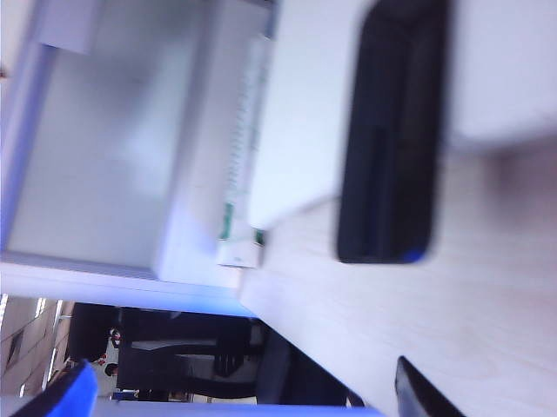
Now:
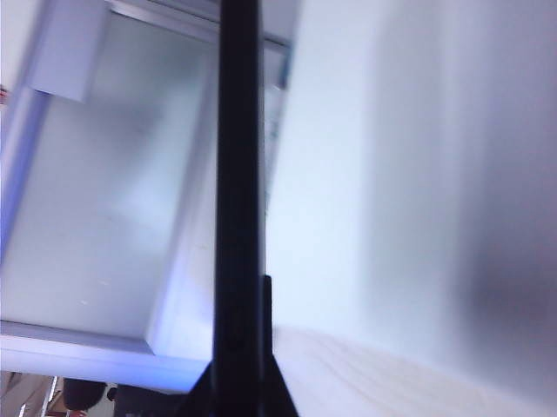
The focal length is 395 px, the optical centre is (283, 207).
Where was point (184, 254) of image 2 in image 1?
[183, 193]
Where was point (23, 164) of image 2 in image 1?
[33, 111]
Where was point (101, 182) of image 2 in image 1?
[105, 129]
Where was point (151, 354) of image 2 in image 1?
[156, 279]
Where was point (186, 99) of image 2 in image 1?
[179, 52]
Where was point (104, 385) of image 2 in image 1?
[108, 340]
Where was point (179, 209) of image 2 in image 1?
[177, 153]
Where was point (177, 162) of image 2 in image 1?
[173, 111]
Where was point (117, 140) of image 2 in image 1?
[118, 90]
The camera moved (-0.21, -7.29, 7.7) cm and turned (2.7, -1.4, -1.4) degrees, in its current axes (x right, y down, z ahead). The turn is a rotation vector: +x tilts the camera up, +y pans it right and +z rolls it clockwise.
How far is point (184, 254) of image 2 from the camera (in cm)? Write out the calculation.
In image 1: (183, 193)
Lens distortion: small
With the camera's turn undone = (183, 193) rotated by (-2.7, 1.4, 1.4) degrees = (193, 209)
Shift in y = 209 - 254 = -45 px
Pixels from centre = 209 - 207 = 2 px
Depth = (focal length * move down - pixels from centre * move ahead) / shift = (395 * (-7.29) - 2 * 7.7) / (-45) = (-2879.55 - 15.4) / (-45) = -2894.95 / (-45) = 64.3 cm
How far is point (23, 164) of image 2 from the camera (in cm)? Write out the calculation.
In image 1: (33, 111)
Lens distortion: small
With the camera's turn undone = (33, 111) rotated by (-2.7, 1.4, 1.4) degrees = (51, 126)
Shift in y = 126 - 164 = -38 px
Pixels from centre = 126 - 207 = -81 px
Depth = (focal length * move down - pixels from centre * move ahead) / shift = (395 * (-7.29) - (-81) * 7.7) / (-38) = (-2879.55 - (-623.7)) / (-38) = -2255.85 / (-38) = 59.4 cm
